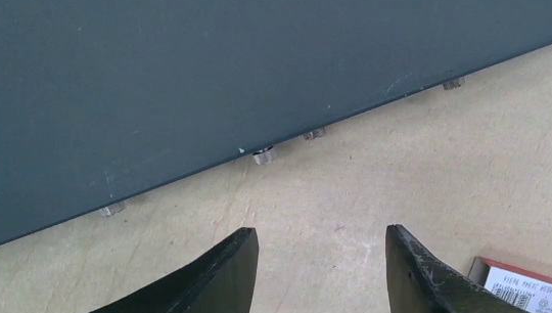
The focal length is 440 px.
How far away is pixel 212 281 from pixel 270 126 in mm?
83

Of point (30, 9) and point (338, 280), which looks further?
point (338, 280)

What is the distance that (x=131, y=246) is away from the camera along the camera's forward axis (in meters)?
0.224

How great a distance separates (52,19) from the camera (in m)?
0.164

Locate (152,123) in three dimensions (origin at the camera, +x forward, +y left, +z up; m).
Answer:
(0.169, 0.044, 0.012)

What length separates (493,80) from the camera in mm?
212

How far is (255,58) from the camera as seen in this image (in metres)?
0.166

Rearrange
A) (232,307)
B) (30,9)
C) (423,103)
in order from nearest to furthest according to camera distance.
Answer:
(232,307)
(30,9)
(423,103)

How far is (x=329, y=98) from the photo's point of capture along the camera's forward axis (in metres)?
0.168

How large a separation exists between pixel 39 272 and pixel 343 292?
0.484ft

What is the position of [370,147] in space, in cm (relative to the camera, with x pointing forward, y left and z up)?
(21.7, -4.8, 0.4)

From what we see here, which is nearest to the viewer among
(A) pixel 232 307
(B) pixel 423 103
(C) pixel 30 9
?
(A) pixel 232 307

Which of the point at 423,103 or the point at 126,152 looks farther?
the point at 423,103

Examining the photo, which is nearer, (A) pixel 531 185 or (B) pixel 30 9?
(B) pixel 30 9

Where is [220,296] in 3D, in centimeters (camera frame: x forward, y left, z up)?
(10.4, 1.2, -3.2)

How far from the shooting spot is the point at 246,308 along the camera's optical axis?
13.1 centimetres

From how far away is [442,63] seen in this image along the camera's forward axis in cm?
16.7

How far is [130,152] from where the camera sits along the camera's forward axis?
0.171 m

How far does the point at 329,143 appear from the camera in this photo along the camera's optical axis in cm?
21.7

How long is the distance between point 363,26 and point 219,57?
2.17 inches

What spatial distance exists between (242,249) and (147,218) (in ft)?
0.357

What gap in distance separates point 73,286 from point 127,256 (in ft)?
0.096

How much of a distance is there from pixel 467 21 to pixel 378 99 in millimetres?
47
